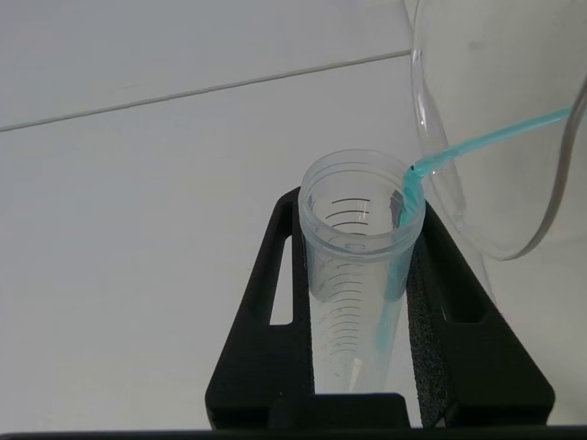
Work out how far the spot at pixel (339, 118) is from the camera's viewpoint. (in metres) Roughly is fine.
0.39 metres
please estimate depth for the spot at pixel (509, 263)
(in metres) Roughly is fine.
0.33 metres
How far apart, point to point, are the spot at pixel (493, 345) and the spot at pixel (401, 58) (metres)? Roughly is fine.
0.39 metres
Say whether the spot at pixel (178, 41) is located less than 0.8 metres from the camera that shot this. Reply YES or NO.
YES
